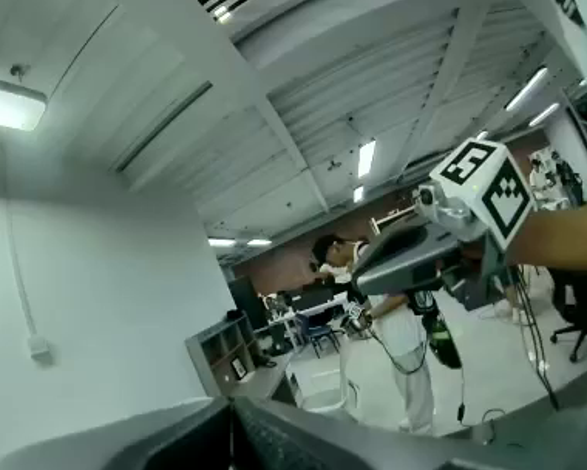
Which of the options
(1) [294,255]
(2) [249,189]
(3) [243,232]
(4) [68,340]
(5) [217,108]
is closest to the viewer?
(4) [68,340]

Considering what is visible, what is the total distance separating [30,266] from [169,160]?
3.902ft

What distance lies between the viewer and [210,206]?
3.253m

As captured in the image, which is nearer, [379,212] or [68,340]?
[68,340]

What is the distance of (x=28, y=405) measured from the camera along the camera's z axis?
0.384 meters

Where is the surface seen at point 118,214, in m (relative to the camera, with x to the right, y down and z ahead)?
(-1.253, -0.207, 1.415)

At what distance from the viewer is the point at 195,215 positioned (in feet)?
8.156

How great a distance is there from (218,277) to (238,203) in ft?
5.163

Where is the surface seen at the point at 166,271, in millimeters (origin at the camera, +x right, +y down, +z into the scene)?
(-999, 264, 1643)

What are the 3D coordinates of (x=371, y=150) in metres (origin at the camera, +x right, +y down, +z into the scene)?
(1.000, -1.072, 3.029)

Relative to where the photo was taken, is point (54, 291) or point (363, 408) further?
point (363, 408)

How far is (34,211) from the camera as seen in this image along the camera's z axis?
807 mm

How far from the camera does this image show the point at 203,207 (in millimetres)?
3138

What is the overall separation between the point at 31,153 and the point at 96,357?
1.347 m

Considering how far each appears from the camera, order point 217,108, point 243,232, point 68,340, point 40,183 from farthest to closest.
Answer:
point 243,232 > point 217,108 > point 40,183 > point 68,340

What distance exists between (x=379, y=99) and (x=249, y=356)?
307.2 cm

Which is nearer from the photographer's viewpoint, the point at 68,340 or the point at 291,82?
the point at 68,340

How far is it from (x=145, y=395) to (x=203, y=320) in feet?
2.802

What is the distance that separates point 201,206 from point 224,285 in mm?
1298

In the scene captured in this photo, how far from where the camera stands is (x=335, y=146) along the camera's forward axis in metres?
3.281

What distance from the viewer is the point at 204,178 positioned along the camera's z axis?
249.7 cm

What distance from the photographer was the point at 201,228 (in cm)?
247.8

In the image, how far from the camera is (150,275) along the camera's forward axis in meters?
1.461
